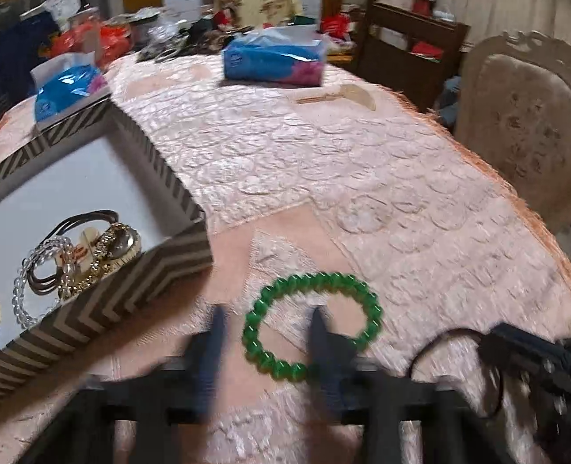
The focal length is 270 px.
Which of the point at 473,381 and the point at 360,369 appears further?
the point at 473,381

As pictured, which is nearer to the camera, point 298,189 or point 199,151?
point 298,189

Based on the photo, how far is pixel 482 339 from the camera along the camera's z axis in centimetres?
12.0

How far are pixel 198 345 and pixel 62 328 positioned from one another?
0.215 feet

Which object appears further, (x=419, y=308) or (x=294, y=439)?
(x=419, y=308)

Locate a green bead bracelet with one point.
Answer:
(253,332)

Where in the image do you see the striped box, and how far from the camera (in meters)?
(164, 279), 0.118 meters

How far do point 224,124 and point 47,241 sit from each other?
0.185 m

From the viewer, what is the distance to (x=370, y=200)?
0.601 ft

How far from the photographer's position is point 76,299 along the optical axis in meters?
0.083

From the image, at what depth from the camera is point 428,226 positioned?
0.564 feet

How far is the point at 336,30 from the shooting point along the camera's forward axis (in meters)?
2.457

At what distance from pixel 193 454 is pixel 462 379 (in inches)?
5.32

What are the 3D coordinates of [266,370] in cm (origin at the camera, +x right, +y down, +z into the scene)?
(-0.8, 6.1, 10.8)

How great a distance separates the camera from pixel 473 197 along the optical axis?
0.201 metres

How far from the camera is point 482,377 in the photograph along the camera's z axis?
0.344 ft

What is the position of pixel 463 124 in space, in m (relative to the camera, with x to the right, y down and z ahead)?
(0.488, -0.298, 0.584)

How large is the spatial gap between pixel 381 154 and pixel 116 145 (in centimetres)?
24.4

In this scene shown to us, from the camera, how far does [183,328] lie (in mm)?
117
